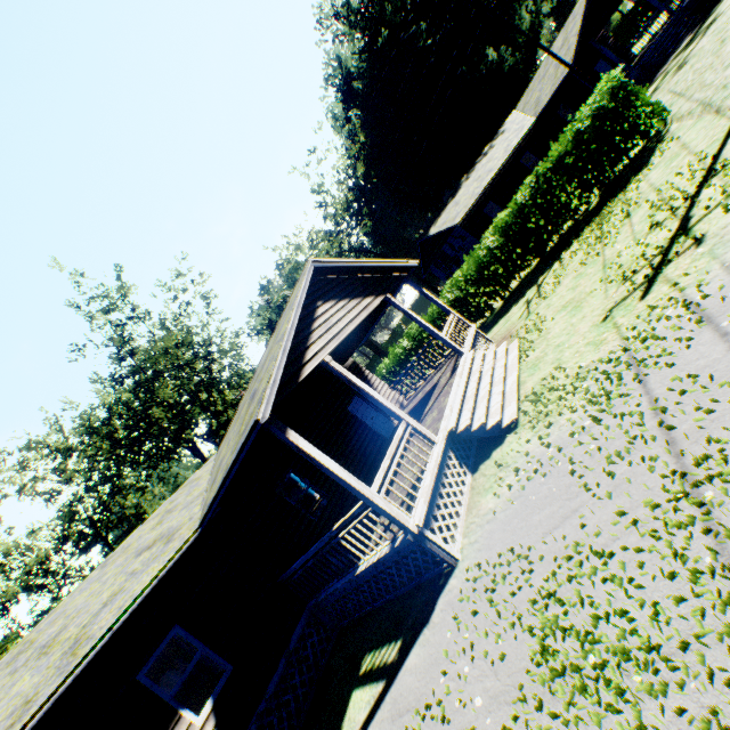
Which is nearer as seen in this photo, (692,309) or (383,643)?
(692,309)

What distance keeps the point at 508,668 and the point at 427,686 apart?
1.70 meters

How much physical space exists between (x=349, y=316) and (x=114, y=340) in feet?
96.4

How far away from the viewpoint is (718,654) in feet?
9.27

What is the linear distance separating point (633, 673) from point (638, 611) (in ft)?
1.82

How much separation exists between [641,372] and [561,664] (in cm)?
413

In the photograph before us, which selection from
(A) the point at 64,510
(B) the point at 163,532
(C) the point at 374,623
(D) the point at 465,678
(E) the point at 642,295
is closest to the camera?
(D) the point at 465,678

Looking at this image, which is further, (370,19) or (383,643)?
(370,19)

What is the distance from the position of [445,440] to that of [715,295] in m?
5.70

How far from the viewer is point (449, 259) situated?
32781mm

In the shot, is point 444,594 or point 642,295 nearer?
point 444,594

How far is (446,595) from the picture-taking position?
643 centimetres

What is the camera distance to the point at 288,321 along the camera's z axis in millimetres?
8156

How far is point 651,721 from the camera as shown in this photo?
2912 millimetres

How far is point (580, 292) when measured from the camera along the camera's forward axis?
10133mm

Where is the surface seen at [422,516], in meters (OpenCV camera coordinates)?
(1.09, 2.86, 6.90)

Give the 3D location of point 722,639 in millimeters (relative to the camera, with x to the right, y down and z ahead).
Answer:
(2797, 2146, 2855)

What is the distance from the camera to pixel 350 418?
1512 cm

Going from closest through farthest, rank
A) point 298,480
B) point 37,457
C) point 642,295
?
point 642,295
point 298,480
point 37,457

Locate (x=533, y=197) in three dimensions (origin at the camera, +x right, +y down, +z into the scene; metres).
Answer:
(7.03, -6.98, 15.24)

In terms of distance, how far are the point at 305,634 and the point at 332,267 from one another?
1006 cm

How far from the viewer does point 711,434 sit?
4047mm

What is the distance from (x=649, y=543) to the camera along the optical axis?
386 cm
